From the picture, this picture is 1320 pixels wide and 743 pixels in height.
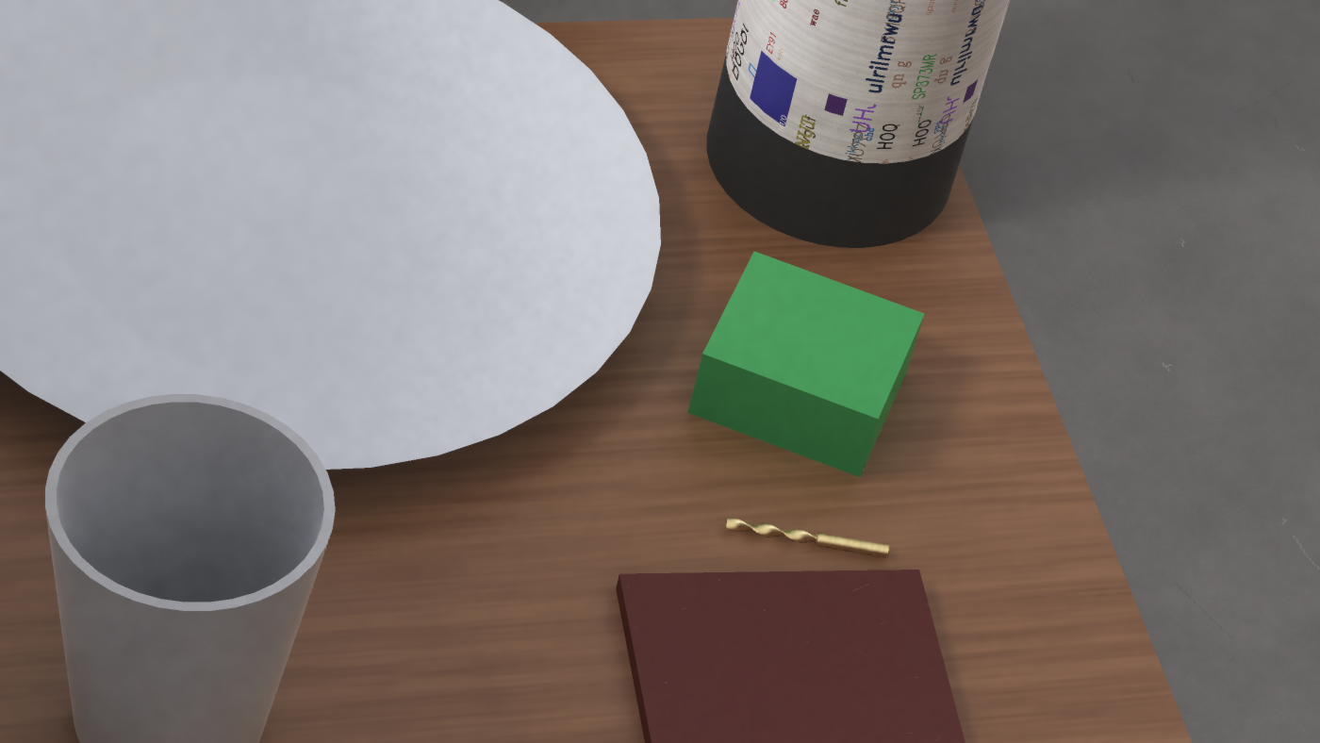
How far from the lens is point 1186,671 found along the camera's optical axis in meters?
1.089

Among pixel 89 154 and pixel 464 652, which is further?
pixel 89 154

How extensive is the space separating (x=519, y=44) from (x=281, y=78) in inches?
3.29

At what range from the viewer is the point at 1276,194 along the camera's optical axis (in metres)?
1.254

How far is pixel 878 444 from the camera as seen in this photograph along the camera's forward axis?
3.722ft

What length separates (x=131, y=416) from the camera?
0.964 metres

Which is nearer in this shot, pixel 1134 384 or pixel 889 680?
pixel 889 680

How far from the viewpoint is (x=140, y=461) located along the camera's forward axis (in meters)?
0.977

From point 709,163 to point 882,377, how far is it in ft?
0.442

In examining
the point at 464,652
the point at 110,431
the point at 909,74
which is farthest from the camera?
the point at 909,74

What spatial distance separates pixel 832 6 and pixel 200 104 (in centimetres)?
22.3

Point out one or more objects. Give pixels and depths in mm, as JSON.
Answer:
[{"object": "block", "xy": [805, 363], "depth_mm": 1115}, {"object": "plate", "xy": [315, 214], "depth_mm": 1159}]

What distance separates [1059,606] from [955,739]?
0.075 m

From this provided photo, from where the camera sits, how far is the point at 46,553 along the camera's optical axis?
1047 mm

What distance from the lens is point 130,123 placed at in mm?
1175

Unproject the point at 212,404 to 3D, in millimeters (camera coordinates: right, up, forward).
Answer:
(-124, -9, 969)

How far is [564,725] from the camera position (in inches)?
40.69

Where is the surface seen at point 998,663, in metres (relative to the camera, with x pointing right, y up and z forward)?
(0.105, -0.090, 1.078)
